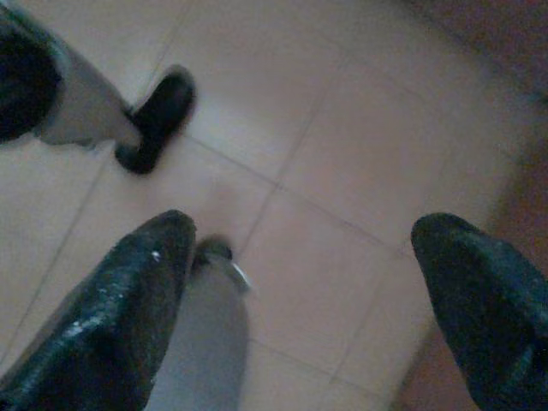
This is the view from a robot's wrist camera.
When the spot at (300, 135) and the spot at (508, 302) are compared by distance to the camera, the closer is the spot at (508, 302).
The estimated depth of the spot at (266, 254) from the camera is 68.1 cm.
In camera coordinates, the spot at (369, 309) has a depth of 71.5 cm.
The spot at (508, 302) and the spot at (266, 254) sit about 62.8 cm from each other.
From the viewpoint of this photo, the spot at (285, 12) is 65.5 cm away.
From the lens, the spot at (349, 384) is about 71.1 cm away.
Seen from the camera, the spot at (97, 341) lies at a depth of 5.5 cm.
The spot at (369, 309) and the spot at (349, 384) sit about 15.8 cm from each other.
